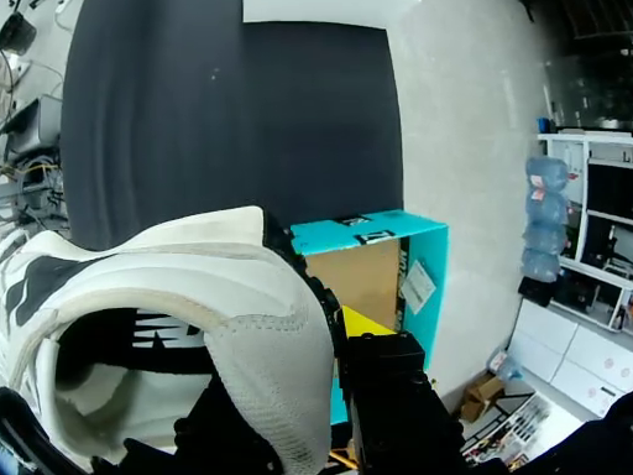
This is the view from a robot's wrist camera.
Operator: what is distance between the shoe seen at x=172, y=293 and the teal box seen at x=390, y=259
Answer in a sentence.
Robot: A straight line from the shoe seen at x=172, y=293 to the teal box seen at x=390, y=259 would be 52.3 cm long.
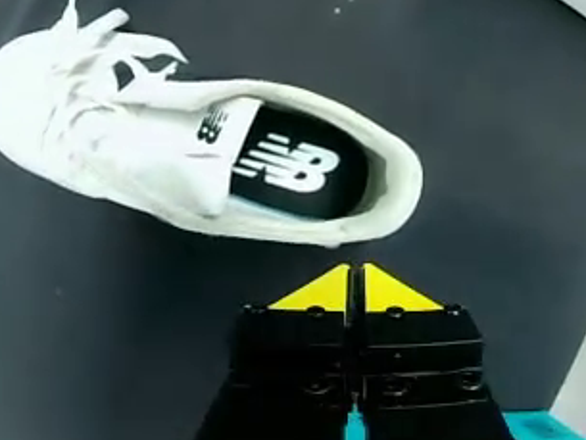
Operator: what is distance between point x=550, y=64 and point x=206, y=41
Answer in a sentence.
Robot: A straight line from point x=550, y=64 to point x=206, y=41 would be 29.5 cm long.
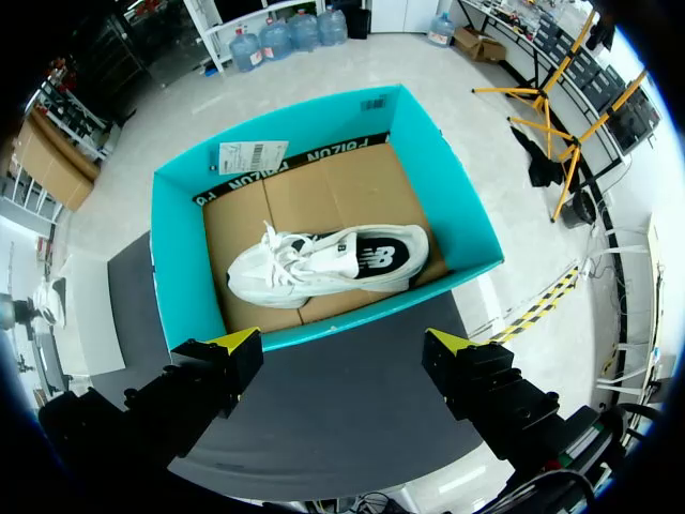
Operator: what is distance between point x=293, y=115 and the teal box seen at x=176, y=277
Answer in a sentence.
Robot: A straight line from point x=293, y=115 to the teal box seen at x=176, y=277 would be 28.1 cm long.
